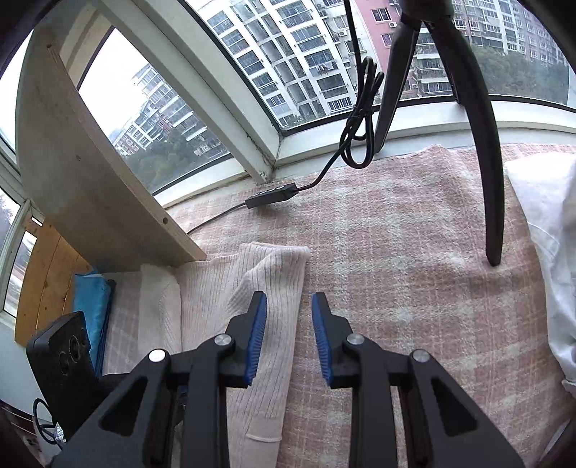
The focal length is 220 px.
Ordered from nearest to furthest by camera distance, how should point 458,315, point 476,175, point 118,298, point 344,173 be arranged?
1. point 458,315
2. point 476,175
3. point 344,173
4. point 118,298

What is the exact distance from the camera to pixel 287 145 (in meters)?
0.275

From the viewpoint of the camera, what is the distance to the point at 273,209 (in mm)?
246

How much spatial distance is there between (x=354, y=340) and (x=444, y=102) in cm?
29.4

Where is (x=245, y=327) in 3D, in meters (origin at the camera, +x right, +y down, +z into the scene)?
(-0.020, 0.039, 0.093)

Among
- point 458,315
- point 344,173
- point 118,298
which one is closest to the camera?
point 458,315

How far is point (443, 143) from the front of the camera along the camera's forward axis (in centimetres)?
17.7

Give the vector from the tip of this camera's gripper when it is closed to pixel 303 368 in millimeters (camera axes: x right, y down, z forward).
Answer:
(9, 58, 17)

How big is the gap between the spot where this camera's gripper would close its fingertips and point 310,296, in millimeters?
49

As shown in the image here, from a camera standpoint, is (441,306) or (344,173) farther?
(344,173)

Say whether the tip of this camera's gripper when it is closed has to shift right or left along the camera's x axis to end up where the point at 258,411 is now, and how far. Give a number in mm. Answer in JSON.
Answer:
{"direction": "left", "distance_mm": 26}

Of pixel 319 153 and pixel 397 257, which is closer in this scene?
pixel 397 257

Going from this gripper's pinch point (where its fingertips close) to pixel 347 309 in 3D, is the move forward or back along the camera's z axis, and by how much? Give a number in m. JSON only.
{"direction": "forward", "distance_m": 0.026}

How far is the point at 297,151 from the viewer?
0.867 feet

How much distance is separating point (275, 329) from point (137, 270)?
32.3 centimetres

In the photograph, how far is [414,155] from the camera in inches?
7.49

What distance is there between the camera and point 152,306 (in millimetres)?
229

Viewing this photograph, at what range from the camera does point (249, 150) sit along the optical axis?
248mm

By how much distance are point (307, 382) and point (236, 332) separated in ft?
0.290

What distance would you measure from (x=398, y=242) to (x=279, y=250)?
100 millimetres

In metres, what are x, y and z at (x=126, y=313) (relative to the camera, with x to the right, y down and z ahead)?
(-0.290, 0.130, 0.302)

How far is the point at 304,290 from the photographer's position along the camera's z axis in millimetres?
180

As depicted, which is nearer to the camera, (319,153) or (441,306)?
(441,306)

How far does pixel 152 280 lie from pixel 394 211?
28.8cm

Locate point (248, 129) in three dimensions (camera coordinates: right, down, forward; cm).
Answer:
(-5.0, -13.4, 24.3)

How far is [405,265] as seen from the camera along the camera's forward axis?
151 millimetres

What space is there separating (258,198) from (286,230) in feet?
0.164
